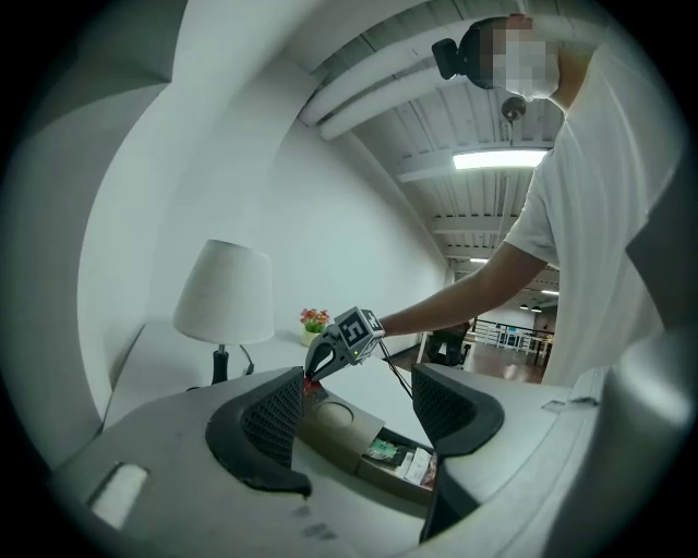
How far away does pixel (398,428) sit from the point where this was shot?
0.34 meters
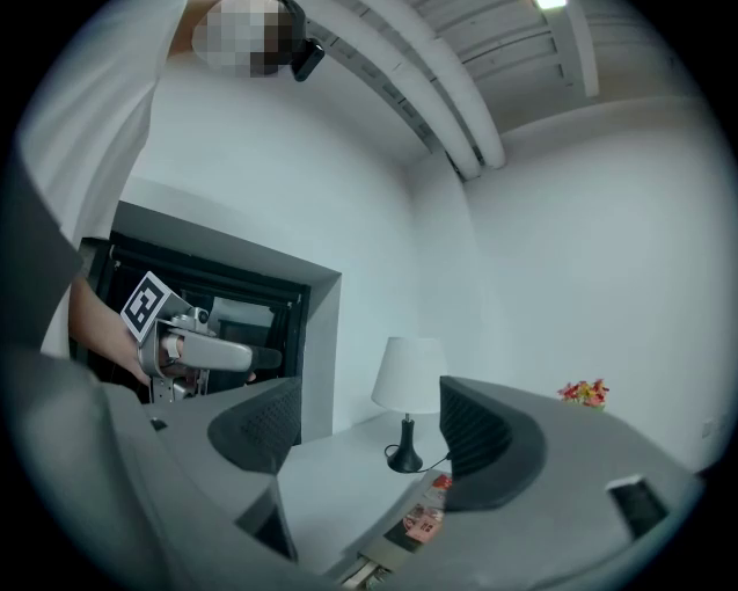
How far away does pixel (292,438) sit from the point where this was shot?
0.07 meters
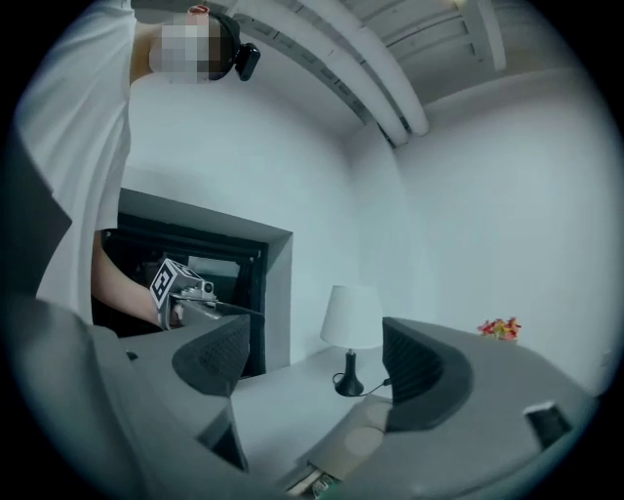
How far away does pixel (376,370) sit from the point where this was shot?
0.46 meters
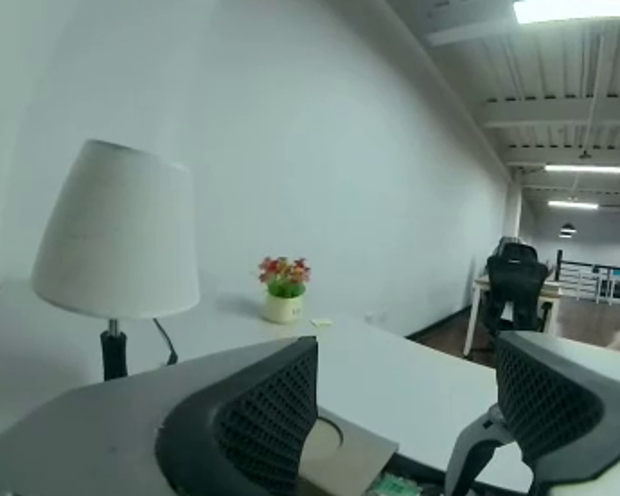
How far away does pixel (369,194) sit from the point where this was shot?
1.74 meters
